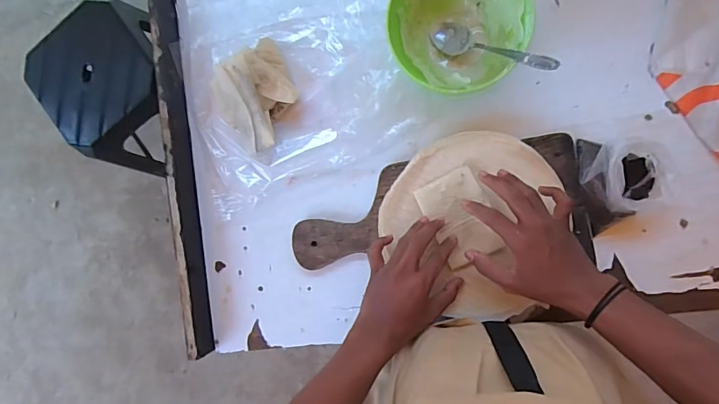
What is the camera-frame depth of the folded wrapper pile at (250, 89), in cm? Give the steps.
Opposite edges: (226, 59), (274, 144)
Real size across the view ≈ 12.2 cm
Size in the image = √((274 - 226)² + (144 - 59)²) = 98 px
Focal length ≈ 450 px
Distance = focal length · real size / size in the image = 450 · 12.2 / 98 = 56.0 cm
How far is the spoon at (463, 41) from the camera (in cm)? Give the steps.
Opposite edges: (430, 34), (559, 66)
Real size across the view ≈ 14.4 cm
Size in the image = √((559 - 430)² + (66 - 34)²) = 133 px
Distance = focal length · real size / size in the image = 450 · 14.4 / 133 = 48.7 cm
